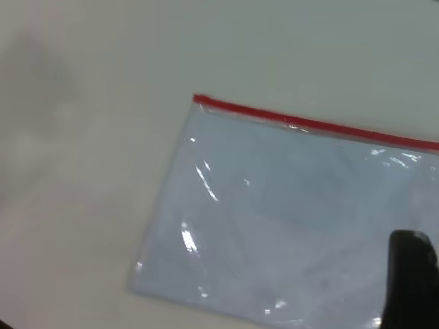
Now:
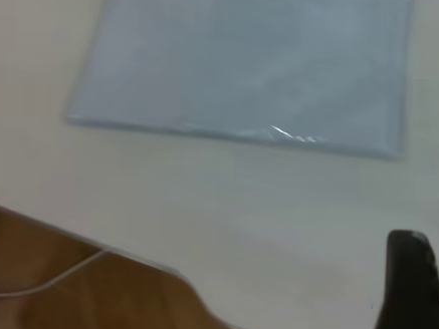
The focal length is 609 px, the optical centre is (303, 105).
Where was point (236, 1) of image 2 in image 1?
[284, 173]
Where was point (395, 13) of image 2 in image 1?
[432, 206]
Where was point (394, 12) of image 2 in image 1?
[431, 205]
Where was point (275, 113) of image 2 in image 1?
[301, 303]
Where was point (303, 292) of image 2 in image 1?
out of view
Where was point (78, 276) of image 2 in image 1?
hidden
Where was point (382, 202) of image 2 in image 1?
out of view
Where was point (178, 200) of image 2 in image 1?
out of view
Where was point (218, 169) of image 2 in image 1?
out of view
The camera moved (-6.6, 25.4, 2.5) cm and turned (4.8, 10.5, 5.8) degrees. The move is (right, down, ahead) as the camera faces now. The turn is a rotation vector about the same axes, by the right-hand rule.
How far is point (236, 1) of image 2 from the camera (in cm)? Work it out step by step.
Same point in image 1: (284, 173)
Lens distortion: small
Corrected for the turn = (284, 173) rotated by (-4.8, -10.5, -5.8) degrees = (179, 235)
Shift in y = 235 − 1 = 234 px
Pixels from centre = 235 − 105 = 130 px
Depth = (focal length × move down − pixels from centre × move ahead) / shift = (609 × 25.4 − 130 × 2.5) / 234 = (15468.6 − 325) / 234 = 15143.6 / 234 = 64.7 cm
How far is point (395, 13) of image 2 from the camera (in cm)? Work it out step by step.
Same point in image 1: (432, 206)
Lens distortion: small
Corrected for the turn = (432, 206) rotated by (-4.8, -10.5, -5.8) degrees = (332, 248)
Shift in y = 248 − 13 = 235 px
Pixels from centre = 248 − 105 = 143 px
Depth = (focal length × move down − pixels from centre × move ahead) / shift = (609 × 25.4 − 143 × 2.5) / 235 = (15468.6 − 357.5) / 235 = 15111.1 / 235 = 64.3 cm
